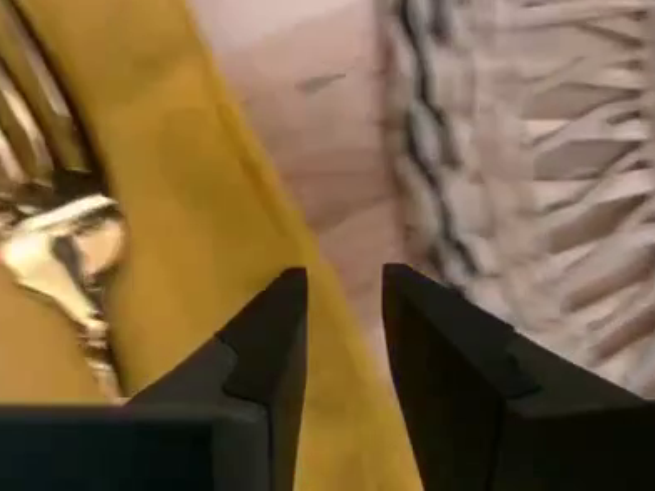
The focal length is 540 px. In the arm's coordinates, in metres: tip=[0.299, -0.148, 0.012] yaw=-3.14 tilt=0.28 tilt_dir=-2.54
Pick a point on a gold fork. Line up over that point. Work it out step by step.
Gold fork: pixel (34, 174)
Where the gripper would land: (328, 270)
Gap right in the picture ≈ -0.060 m
Gap up in the picture ≈ 0.023 m
Picture right, in the arm's axes = (cos(yaw), sin(yaw)) = (cos(-3.14), sin(-3.14)) = (-1.000, -0.002)
Picture up, in the arm's axes = (-sin(yaw), cos(yaw)) = (0.002, -1.000)
Move = gap right · picture right + gap up · picture up = -0.060 · (-1.000, -0.002) + 0.023 · (0.002, -1.000) = (0.060, -0.023) m
New position = tip + move = (0.299, -0.148) + (0.060, -0.023) = (0.359, -0.171) m
Length of the move = √(0.060² + (-0.023)²) = 0.064 m
Lined up to begin with (within 0.02 m)? 0.064 ≥ 0.02, so no
